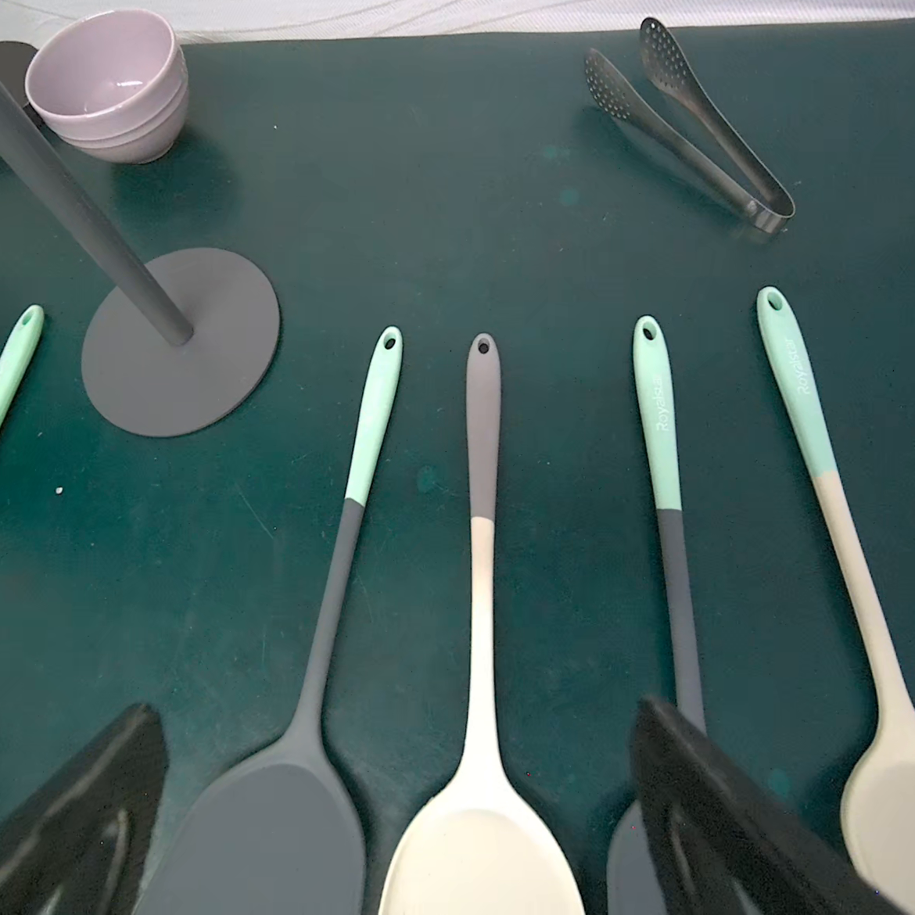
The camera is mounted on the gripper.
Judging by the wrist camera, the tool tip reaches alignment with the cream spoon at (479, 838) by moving down.
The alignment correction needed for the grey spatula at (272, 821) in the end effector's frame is 53 mm left and 160 mm down.
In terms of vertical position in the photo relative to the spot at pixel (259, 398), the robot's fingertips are further down.
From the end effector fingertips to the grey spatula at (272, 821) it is 185 mm.
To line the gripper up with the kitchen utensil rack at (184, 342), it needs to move 141 mm left.
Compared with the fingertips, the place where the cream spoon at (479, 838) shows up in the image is lower.
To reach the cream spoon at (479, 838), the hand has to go right.
